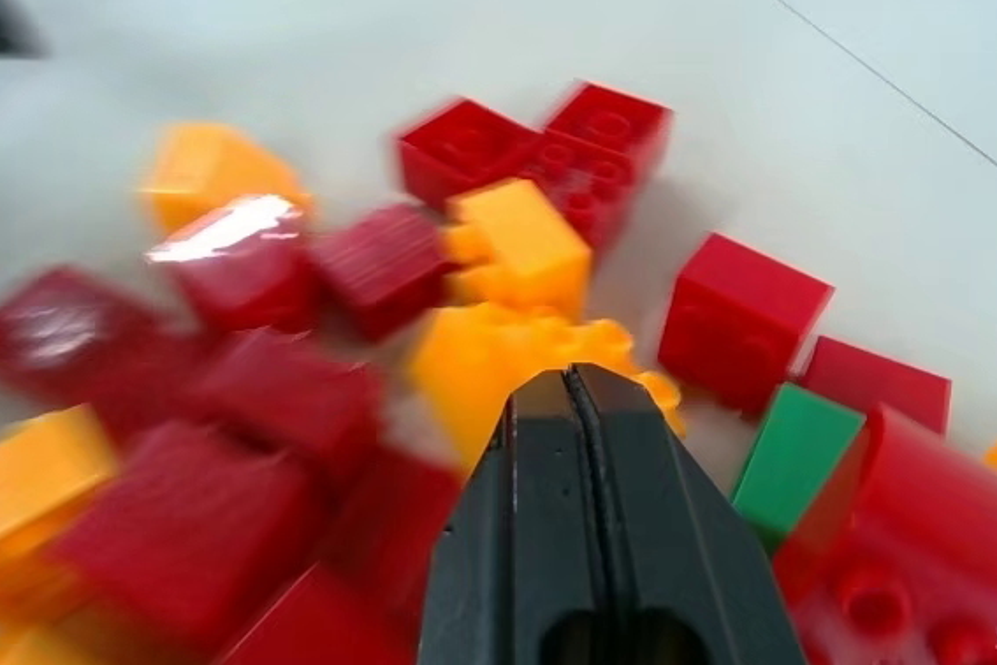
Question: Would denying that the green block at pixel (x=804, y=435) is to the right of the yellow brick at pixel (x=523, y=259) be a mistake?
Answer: yes

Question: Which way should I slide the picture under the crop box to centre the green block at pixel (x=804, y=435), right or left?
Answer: left

